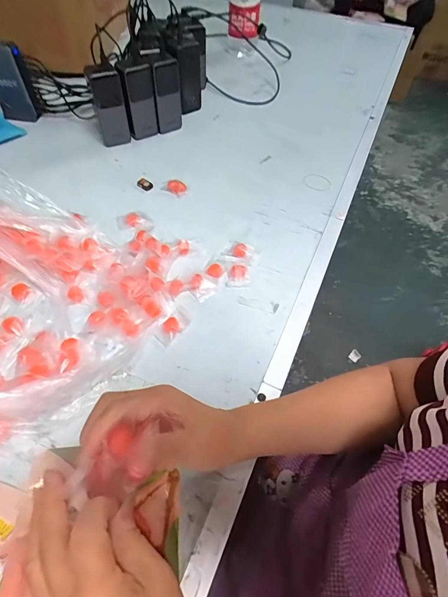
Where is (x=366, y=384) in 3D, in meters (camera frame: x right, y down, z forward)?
(0.143, 0.086, 0.350)

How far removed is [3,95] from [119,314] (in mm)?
599

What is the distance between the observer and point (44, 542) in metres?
0.211

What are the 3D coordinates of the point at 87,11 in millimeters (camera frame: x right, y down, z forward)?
(-311, -655, 794)

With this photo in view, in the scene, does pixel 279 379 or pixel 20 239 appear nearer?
pixel 279 379

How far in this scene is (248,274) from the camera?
0.499 m

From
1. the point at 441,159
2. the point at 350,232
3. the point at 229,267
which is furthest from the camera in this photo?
the point at 441,159

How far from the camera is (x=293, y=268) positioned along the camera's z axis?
20.72 inches

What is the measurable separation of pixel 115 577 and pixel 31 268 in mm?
390

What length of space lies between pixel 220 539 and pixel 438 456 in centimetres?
20.3

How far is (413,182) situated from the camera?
190.0cm

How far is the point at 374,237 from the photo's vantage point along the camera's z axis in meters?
1.610

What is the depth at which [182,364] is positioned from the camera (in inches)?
16.44

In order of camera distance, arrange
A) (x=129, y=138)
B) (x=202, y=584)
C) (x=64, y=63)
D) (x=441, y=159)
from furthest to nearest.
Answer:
(x=441, y=159) → (x=64, y=63) → (x=129, y=138) → (x=202, y=584)

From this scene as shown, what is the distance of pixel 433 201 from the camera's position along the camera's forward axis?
175.4 cm

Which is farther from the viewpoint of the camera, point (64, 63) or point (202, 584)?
point (64, 63)

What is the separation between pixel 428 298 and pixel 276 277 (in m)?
1.103

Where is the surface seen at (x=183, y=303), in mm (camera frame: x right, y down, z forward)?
(-54, 7, 470)

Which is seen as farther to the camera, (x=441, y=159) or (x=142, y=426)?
(x=441, y=159)

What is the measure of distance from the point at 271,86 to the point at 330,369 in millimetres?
842

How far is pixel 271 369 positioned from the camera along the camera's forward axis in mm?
418

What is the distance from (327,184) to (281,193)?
0.107 meters

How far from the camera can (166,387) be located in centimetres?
28.2
